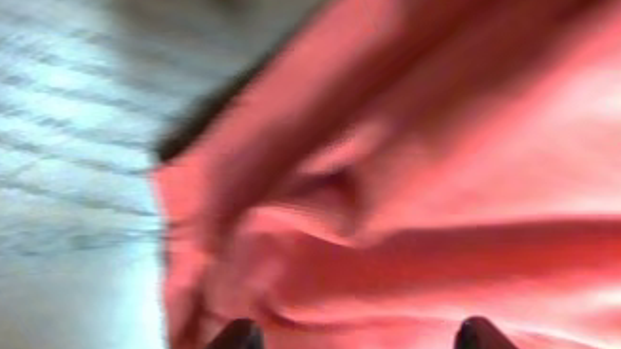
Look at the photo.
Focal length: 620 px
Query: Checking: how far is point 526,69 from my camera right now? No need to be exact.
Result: 13 centimetres
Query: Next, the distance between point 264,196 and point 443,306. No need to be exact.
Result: 5 centimetres
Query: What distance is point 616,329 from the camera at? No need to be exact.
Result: 19 centimetres
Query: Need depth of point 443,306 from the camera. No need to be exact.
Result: 16 centimetres
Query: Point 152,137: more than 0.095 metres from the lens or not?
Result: Yes
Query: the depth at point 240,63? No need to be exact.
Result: 14 centimetres
